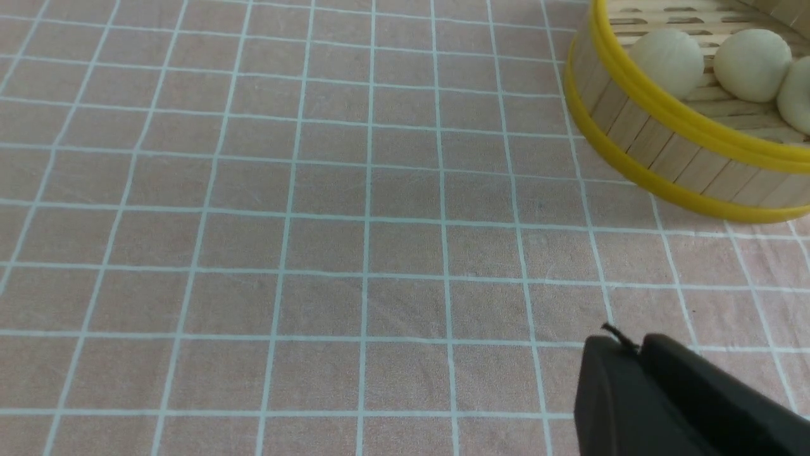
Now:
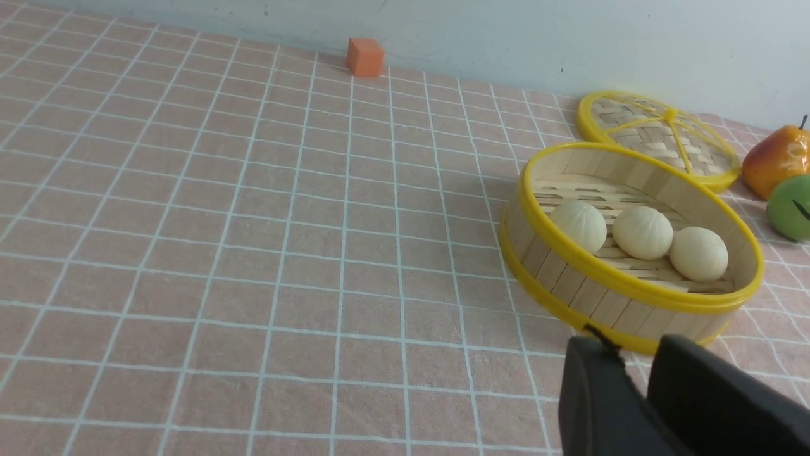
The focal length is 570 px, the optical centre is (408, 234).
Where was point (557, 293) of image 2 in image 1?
[634, 153]
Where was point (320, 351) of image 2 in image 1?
[346, 239]
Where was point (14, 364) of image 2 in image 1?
[8, 272]
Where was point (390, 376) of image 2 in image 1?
[428, 266]
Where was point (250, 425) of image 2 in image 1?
[271, 329]
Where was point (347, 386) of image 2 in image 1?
[378, 280]
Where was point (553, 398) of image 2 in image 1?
[623, 282]
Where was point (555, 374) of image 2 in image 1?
[627, 253]
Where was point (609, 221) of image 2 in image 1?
[707, 52]
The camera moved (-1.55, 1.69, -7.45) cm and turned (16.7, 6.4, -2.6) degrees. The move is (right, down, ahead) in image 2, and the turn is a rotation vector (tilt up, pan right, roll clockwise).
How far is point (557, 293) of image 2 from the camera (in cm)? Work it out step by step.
Match in image 1: (634, 153)
Lens distortion: small
Without the rotation = (634, 153) rotated by (-16.7, -6.4, 2.6) degrees = (563, 329)
Parallax in y = 329 - 293 = 36 px
Pixels from centre = 329 - 234 = 95 px
Depth = (focal length · move down - pixels from centre · move ahead) / parallax = (570 · 1.69 - 95 · (-7.45)) / 36 = (963.3 - (-707.75)) / 36 = 1671.05 / 36 = 46.4 cm
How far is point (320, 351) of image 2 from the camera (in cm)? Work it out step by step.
Match in image 1: (346, 239)
Lens distortion: small
Without the rotation = (346, 239) rotated by (-16.7, -6.4, 2.6) degrees = (271, 408)
Parallax in y = 408 - 351 = 57 px
Pixels from centre = 408 - 234 = 174 px
Depth = (focal length · move down - pixels from centre · move ahead) / parallax = (570 · 1.69 - 174 · (-7.45)) / 57 = (963.3 - (-1296.3)) / 57 = 2259.6 / 57 = 39.6 cm
